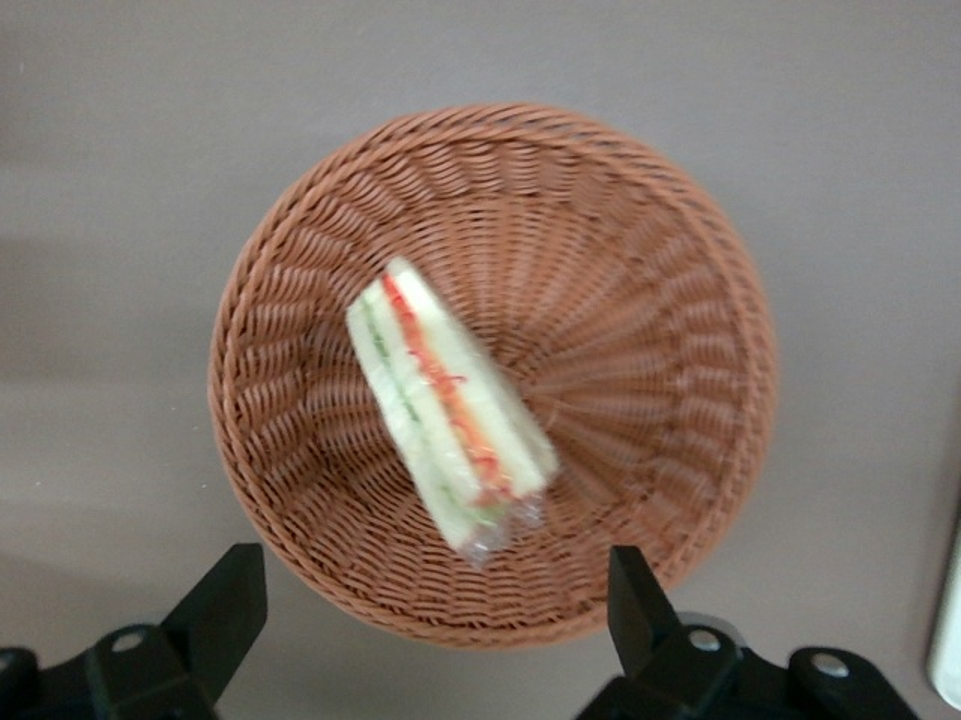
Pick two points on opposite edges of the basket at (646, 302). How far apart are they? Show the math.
Real size ≈ 29.0 cm
Edges: (249, 513), (735, 235)
Apparent size = √((735 − 249)² + (513 − 235)²) = 560 px
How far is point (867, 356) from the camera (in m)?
0.356
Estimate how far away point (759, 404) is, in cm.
29.9
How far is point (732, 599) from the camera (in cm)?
39.1
